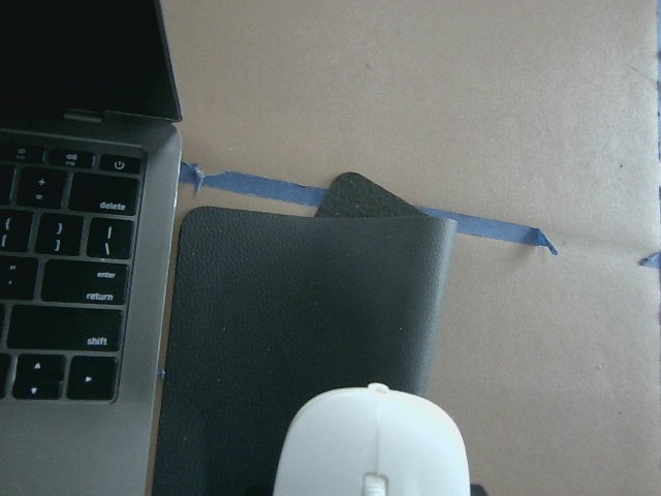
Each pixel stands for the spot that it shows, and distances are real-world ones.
the point at [99, 455]–the point at [1, 208] distance: 106 millimetres.
the point at [402, 282]–the point at [159, 401] distance: 118 millimetres.
the point at [569, 177]–the point at [346, 103] distance: 134 millimetres.
sensor-to-point at [402, 282] distance: 223 millimetres.
camera-to-point at [1, 208] distance: 193 millimetres.
